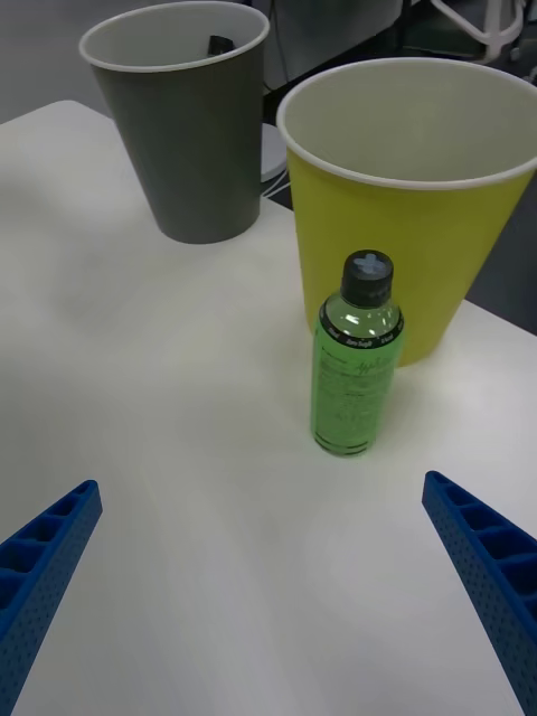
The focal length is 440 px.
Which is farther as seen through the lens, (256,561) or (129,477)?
(129,477)

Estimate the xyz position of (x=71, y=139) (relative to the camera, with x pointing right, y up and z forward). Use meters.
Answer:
(-0.369, 0.426, 0.832)

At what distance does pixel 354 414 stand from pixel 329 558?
0.393 feet

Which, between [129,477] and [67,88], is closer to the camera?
[129,477]

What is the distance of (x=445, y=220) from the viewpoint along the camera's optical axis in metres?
0.30

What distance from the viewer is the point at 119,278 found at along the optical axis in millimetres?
583

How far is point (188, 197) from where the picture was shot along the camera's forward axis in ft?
1.80

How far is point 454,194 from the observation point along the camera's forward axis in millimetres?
275

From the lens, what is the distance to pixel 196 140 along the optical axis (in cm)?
48.4

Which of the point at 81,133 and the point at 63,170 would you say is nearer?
the point at 63,170

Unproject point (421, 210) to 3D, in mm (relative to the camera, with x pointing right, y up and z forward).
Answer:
(104, 100, 289)

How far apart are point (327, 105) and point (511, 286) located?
1.37m

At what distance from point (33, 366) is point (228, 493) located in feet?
0.91

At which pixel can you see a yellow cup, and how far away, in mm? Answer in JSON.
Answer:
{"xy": [403, 201], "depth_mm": 285}

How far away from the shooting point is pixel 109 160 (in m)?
0.77

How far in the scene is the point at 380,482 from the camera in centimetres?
39.0

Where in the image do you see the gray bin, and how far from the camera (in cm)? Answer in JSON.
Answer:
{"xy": [189, 134], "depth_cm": 47.8}

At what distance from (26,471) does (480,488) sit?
417 millimetres

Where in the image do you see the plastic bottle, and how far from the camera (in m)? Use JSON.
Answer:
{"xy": [357, 358], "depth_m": 0.288}

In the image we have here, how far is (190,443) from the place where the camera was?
42.7 centimetres
